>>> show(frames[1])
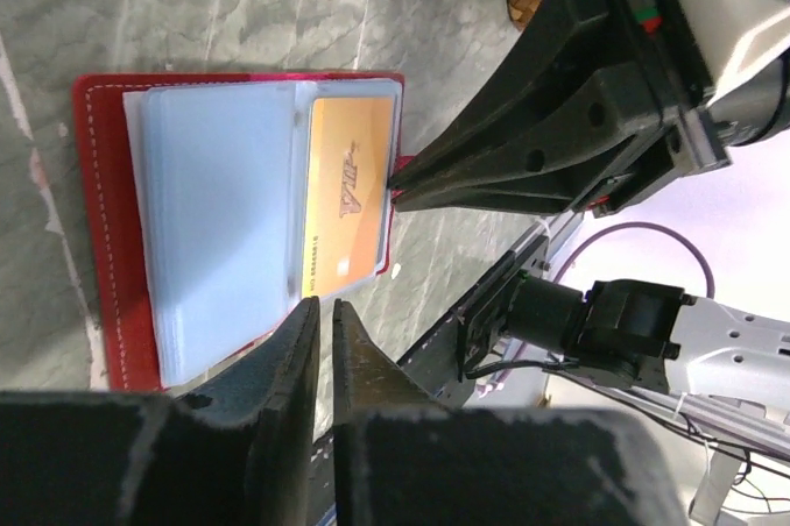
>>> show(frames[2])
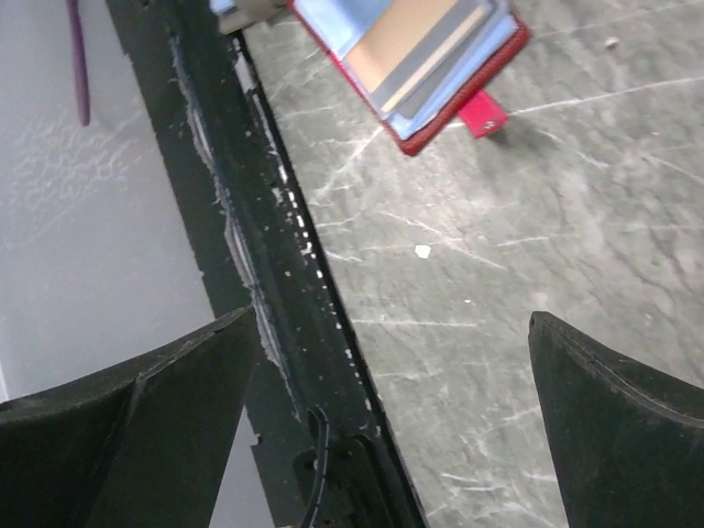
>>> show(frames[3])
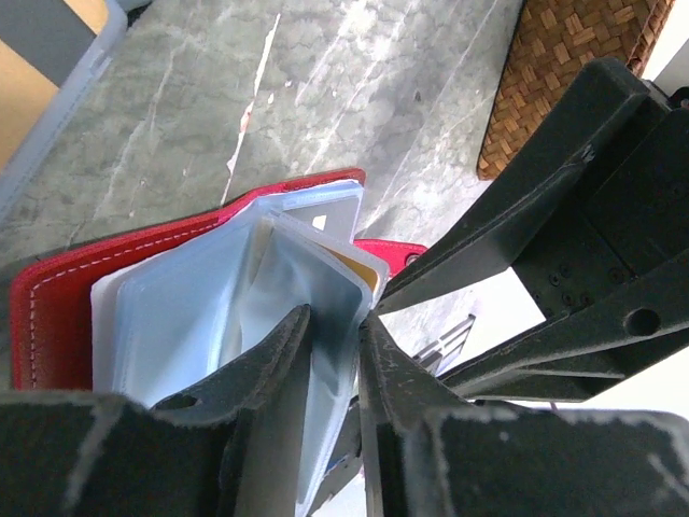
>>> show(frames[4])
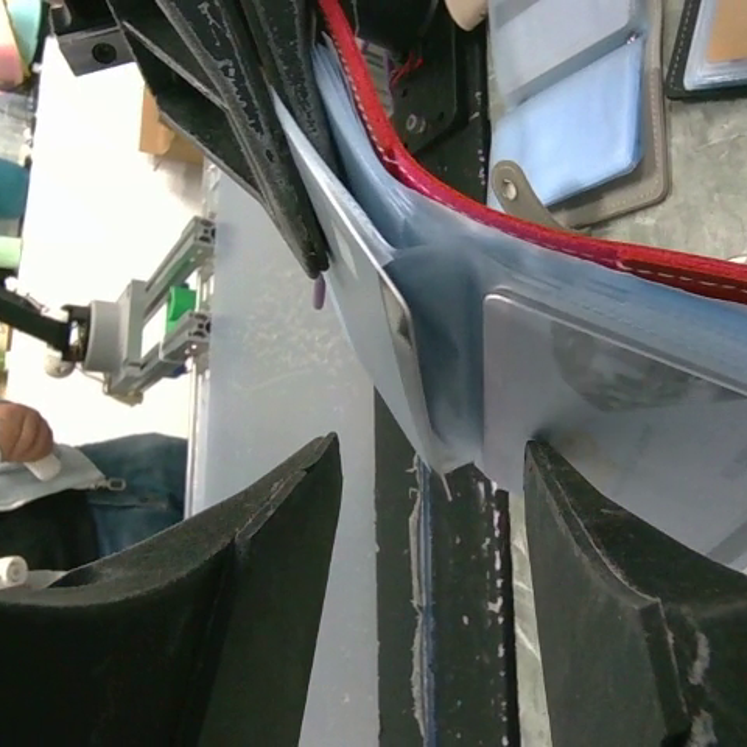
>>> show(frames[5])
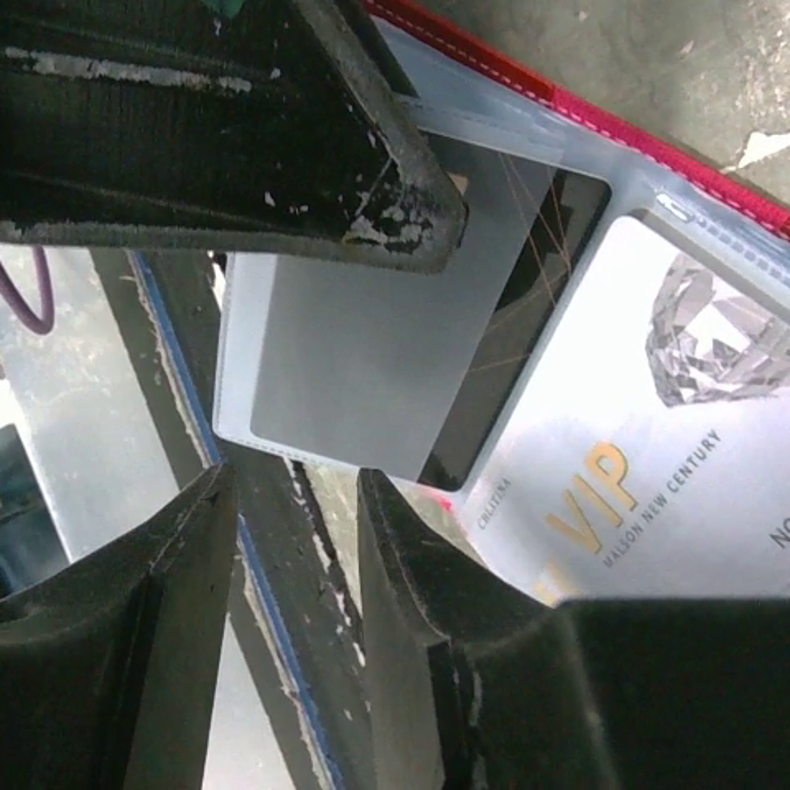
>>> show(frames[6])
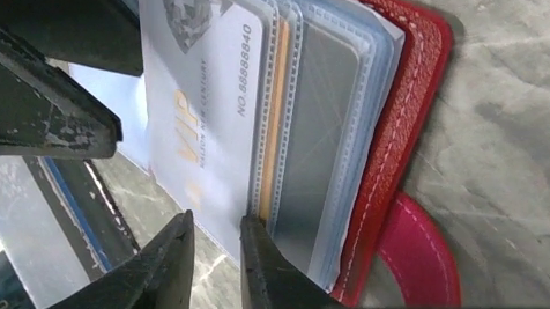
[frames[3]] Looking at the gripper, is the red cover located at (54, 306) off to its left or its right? left
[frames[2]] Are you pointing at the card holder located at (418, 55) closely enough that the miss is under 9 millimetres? no
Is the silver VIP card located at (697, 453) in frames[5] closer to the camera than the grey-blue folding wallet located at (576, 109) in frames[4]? yes
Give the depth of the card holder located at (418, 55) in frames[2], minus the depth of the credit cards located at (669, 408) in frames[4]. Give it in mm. 182 millimetres
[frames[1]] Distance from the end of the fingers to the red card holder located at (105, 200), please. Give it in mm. 70 millimetres
